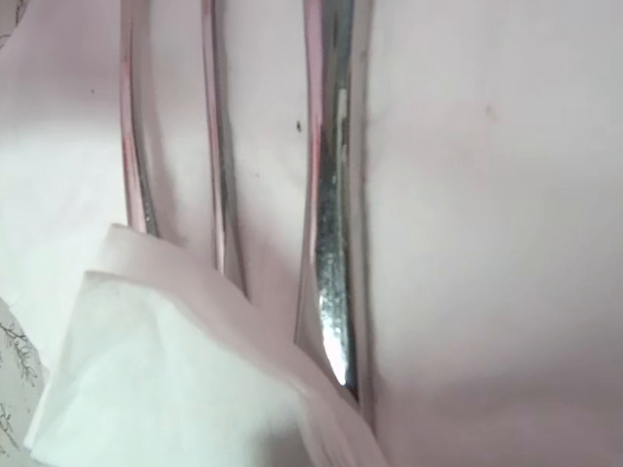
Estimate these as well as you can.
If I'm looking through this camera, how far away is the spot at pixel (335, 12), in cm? around 8.9 cm
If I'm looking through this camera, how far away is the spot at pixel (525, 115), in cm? around 7.4 cm
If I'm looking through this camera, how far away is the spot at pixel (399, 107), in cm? around 8.5 cm
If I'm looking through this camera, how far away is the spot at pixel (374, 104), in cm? around 8.7 cm
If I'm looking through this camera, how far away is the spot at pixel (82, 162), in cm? around 13.9 cm
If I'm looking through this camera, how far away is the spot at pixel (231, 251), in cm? around 11.0 cm
